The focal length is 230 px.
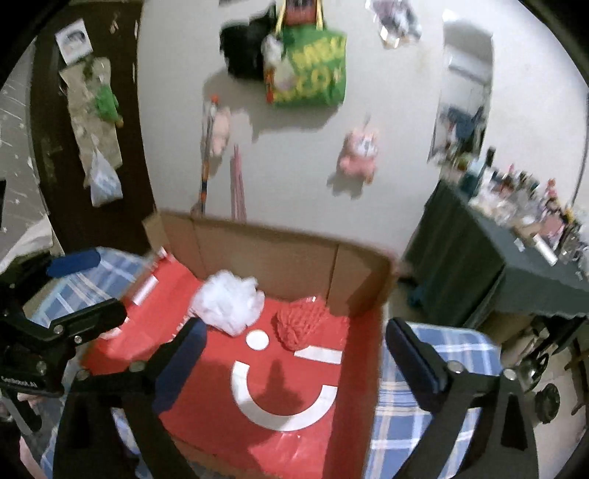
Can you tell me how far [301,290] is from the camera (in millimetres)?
330

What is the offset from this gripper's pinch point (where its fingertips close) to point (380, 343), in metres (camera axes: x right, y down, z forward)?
(0.093, 0.061, 0.097)

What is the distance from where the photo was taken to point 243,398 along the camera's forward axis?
234 millimetres

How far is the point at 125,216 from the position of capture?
1.192m

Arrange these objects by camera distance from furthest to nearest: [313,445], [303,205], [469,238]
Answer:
1. [303,205]
2. [469,238]
3. [313,445]

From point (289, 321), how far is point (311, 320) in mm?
28

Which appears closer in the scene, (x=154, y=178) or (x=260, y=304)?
(x=260, y=304)

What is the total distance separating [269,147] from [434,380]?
1173 millimetres

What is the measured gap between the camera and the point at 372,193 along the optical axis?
3.573ft

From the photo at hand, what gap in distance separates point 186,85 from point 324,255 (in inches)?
50.93

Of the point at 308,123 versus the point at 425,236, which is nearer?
the point at 308,123

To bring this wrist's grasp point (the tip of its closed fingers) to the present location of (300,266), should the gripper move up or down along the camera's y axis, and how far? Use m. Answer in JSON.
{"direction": "up", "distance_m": 0.023}

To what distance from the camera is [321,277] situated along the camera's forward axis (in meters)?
0.304

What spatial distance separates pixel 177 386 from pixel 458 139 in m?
1.255

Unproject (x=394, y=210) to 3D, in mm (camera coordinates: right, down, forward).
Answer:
(531, -244, 1110)

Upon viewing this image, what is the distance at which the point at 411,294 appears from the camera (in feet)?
3.869

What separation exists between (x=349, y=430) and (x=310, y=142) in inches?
43.21

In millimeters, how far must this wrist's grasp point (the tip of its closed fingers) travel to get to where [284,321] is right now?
169

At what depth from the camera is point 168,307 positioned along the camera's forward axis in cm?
31.9

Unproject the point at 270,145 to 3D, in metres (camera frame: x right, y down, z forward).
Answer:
(-0.124, -0.561, 1.048)

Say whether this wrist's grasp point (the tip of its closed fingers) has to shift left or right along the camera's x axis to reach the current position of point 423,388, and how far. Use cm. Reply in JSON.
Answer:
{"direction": "right", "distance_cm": 4.8}

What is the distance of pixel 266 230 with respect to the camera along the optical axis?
11.06 inches

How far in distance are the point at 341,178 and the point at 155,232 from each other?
960mm

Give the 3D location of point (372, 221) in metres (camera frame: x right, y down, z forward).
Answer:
(0.427, -0.190, 1.185)

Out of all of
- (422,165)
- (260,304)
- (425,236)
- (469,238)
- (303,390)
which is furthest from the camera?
(425,236)

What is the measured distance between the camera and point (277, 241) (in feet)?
0.943

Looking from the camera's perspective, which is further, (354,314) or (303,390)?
(354,314)
